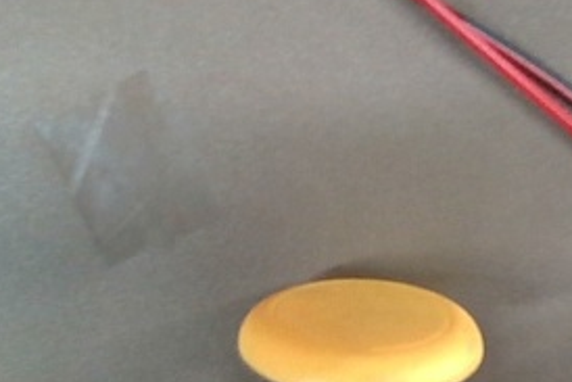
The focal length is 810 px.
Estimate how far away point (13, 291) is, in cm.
14.9
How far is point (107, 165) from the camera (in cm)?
14.5
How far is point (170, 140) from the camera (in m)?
0.144
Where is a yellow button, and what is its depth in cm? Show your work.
Location: (353, 345)
Opposite edges: (239, 345), (483, 345)
Apparent span = 483 - 239 = 244 px
Actual span ~ 3.9 cm
Depth = focal length * actual span / apparent span = 810 * 3.9 / 244 = 12.9 cm
